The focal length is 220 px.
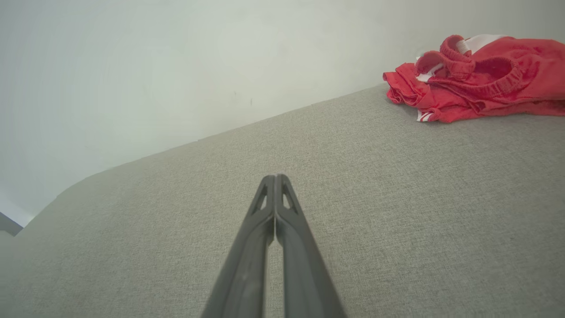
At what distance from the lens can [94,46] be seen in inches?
20.45

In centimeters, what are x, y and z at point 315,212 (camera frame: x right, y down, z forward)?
(3.3, 3.7, 22.0)

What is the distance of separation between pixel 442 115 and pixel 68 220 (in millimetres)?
609

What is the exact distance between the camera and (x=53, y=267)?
284 mm

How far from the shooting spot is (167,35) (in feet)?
1.667

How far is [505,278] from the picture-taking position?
5.42 inches

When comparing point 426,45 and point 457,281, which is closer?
point 457,281

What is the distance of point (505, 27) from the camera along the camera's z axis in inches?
19.04

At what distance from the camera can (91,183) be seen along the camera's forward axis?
487mm

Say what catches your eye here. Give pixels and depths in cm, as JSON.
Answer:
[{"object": "garment", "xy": [477, 79], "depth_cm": 25.4}]

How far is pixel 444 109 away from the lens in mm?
263

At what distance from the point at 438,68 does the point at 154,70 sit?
0.627 metres

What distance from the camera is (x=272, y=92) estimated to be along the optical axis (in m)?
0.588

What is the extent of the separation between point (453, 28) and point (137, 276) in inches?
30.68

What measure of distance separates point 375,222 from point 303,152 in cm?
14.2

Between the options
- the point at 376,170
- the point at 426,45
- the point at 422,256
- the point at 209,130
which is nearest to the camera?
the point at 422,256

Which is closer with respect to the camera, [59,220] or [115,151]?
[59,220]

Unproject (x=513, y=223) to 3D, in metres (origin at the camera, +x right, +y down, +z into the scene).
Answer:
(0.179, 0.036, 0.158)
